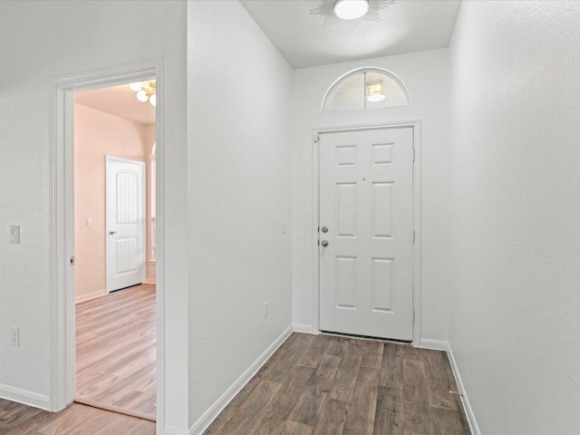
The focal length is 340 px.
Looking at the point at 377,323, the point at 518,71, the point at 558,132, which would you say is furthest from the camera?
the point at 377,323

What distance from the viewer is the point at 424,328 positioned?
3.12 metres

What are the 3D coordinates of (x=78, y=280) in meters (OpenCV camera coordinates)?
(-2.90, 0.86, 4.63)

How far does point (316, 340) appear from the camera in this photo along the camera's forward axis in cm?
327

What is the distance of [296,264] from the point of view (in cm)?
352

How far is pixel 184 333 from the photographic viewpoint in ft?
5.88

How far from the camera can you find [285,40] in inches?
115

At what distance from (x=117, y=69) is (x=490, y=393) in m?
2.54

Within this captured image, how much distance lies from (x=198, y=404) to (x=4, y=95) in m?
2.34

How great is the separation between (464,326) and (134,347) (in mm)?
2727

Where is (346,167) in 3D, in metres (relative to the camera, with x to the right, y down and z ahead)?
(0.56, -0.50, 3.34)

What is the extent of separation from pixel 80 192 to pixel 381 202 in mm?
4071

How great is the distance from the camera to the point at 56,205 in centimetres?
209

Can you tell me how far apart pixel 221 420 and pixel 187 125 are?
1.71 meters

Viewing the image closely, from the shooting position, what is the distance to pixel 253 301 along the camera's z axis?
2625mm

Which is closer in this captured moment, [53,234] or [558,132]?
[558,132]

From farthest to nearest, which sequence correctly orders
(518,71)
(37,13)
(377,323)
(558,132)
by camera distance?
(377,323)
(37,13)
(518,71)
(558,132)

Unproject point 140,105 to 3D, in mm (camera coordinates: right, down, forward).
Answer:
(-2099, -1566, 4723)

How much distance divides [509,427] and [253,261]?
181cm

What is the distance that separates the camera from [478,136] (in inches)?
71.1

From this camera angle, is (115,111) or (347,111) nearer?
(347,111)

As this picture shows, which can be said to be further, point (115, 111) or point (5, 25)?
point (115, 111)

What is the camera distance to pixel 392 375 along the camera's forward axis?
2.56 meters
